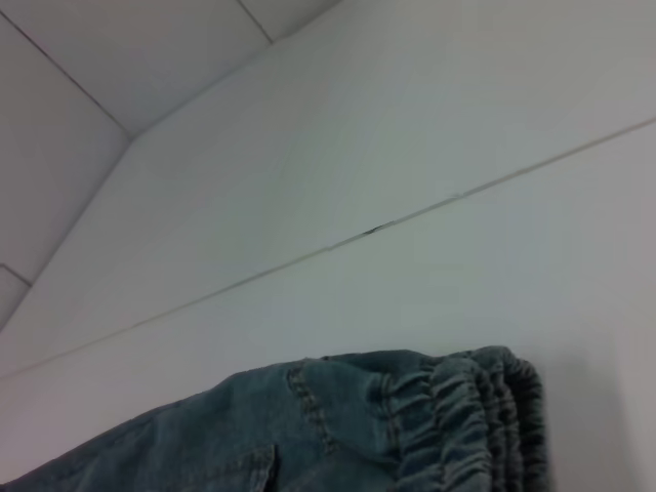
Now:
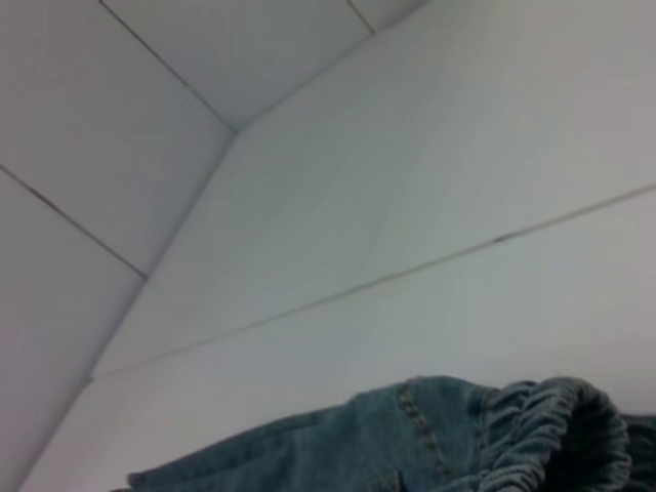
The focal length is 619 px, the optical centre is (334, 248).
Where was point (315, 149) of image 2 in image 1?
[209, 153]
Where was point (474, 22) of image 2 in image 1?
[362, 34]
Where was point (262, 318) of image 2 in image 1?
[141, 318]
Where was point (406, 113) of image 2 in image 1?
[295, 118]
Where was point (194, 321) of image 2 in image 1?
[72, 325]
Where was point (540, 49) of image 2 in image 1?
[415, 59]
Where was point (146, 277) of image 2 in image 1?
[29, 284]
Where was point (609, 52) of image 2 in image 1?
[471, 61]
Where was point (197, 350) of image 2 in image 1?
[72, 354]
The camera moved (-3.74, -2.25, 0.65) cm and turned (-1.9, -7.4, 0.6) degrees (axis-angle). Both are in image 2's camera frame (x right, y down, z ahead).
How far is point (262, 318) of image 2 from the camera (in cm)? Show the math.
In image 1: (141, 318)
Lens distortion: small
Corrected for the turn = (141, 318) rotated by (1.9, 7.4, -0.6) degrees = (227, 297)
Shift in x = 227 − 262 = -35 px
Pixels from centre = 227 − 334 = -107 px
Depth = (focal length × move right − pixels from centre × move ahead) ÷ shift = (619 × (-3.74) − (-107) × 0.65) ÷ (-35) = (-2315.06 − (-69.55)) ÷ (-35) = -2245.51 ÷ (-35) = 64.2 cm
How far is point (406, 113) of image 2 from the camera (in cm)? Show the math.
In image 1: (295, 118)
Lens distortion: small
Corrected for the turn = (295, 118) rotated by (1.9, 7.4, -0.6) degrees = (374, 96)
Shift in x = 374 − 406 = -32 px
Pixels from centre = 374 − 334 = 40 px
Depth = (focal length × move right − pixels from centre × move ahead) ÷ shift = (619 × (-3.74) − 40 × 0.65) ÷ (-32) = (-2315.06 − 26) ÷ (-32) = -2341.06 ÷ (-32) = 73.2 cm
